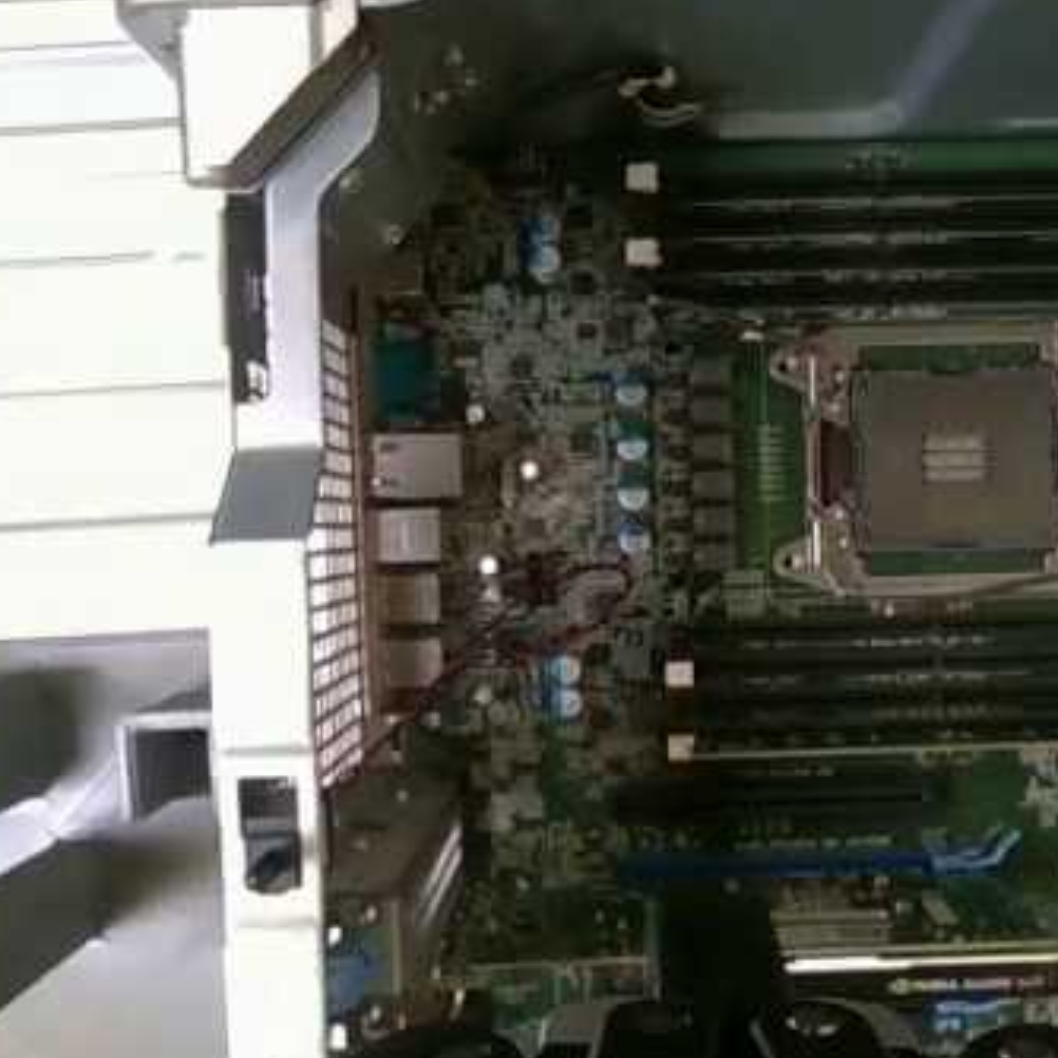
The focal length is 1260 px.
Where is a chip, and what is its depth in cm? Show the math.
Pixel: (958, 470)
Edges: (857, 461), (1057, 456)
Apparent size = √((1057 − 857)² + (461 − 456)²) = 200 px
Physical size ≈ 5.6 cm
Distance = focal length × physical size ÷ apparent size = 1260 × 5.6 ÷ 200 = 35.3 cm
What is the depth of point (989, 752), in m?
0.36
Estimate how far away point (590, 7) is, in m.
0.25
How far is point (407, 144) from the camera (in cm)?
26.7
